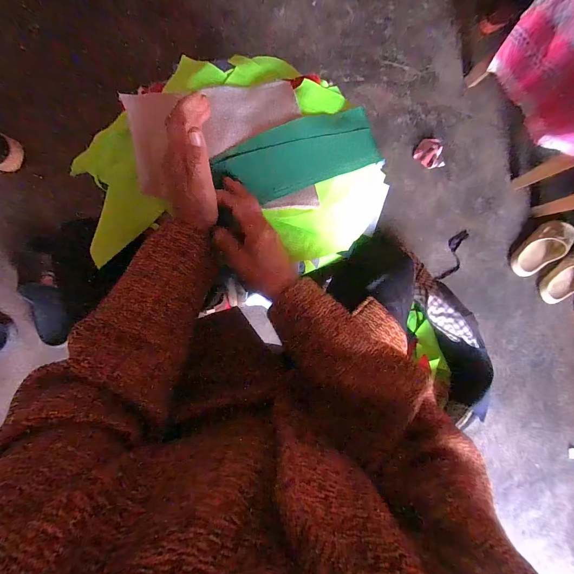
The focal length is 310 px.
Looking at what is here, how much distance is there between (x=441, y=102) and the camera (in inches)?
35.99

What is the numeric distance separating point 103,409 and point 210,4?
3.335 feet

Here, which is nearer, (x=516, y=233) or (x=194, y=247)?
(x=194, y=247)

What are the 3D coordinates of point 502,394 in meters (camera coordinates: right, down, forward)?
(0.613, 0.305, 0.873)

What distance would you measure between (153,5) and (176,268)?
2.704ft

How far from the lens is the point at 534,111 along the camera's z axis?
74.8 cm

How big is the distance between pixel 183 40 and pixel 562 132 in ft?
3.12

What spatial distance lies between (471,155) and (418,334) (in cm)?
58.4

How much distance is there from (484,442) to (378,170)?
838 millimetres

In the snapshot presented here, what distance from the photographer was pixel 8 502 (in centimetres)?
17.6

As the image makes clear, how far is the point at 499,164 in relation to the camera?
3.051 ft

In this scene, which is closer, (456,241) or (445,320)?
(445,320)

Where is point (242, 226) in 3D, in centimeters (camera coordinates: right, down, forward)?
(-4.9, -6.6, 33.5)

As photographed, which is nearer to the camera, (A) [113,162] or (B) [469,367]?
(A) [113,162]

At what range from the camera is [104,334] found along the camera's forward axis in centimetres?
27.6

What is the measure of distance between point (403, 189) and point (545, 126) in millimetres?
336

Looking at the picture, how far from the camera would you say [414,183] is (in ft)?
2.91

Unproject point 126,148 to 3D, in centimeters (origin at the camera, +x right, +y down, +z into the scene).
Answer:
(-19.2, -16.6, 36.8)

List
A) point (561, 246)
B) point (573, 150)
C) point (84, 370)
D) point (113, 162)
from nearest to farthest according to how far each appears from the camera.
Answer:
1. point (84, 370)
2. point (113, 162)
3. point (573, 150)
4. point (561, 246)

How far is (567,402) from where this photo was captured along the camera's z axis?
884 millimetres

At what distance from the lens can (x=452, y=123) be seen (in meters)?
0.89

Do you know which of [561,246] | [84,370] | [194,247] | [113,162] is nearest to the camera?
[84,370]

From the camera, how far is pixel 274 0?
0.87 metres
